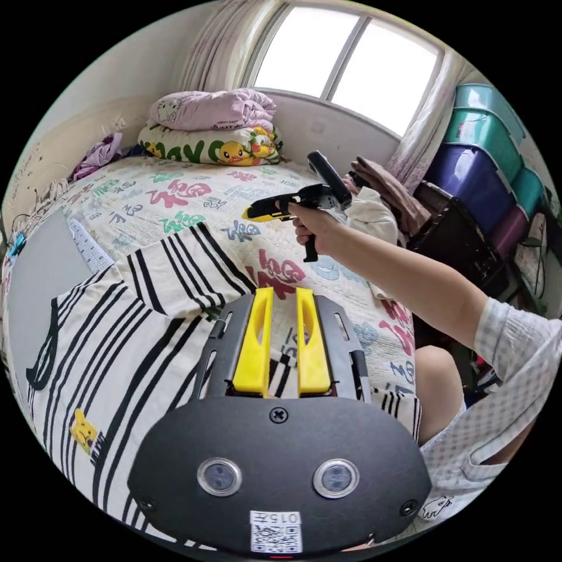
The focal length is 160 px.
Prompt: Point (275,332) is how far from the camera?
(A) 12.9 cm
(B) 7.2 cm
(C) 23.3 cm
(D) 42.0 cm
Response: C

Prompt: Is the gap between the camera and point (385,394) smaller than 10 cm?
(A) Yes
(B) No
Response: B

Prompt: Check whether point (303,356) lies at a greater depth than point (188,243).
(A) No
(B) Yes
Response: A

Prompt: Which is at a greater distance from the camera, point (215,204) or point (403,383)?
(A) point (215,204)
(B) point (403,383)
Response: A

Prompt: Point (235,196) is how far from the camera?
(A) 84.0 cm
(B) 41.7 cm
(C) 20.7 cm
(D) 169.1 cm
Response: B

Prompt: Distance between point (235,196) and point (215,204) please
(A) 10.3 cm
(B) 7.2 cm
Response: B

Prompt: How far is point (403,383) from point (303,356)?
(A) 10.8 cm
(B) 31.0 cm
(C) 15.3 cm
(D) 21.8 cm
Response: B

